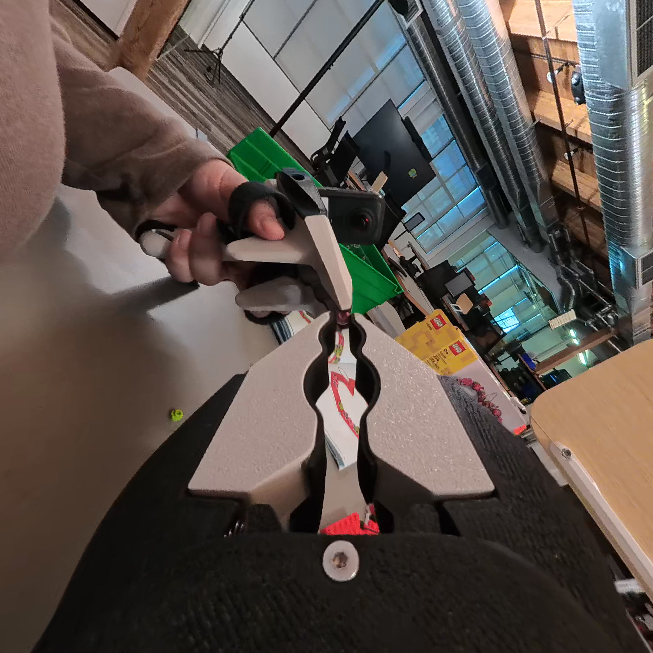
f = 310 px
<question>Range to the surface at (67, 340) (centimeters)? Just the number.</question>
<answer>19.3</answer>
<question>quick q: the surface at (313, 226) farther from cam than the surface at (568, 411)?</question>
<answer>no</answer>
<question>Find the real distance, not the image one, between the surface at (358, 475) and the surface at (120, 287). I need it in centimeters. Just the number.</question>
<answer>26.8</answer>
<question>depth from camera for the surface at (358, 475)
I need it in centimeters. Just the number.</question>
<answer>31.1</answer>
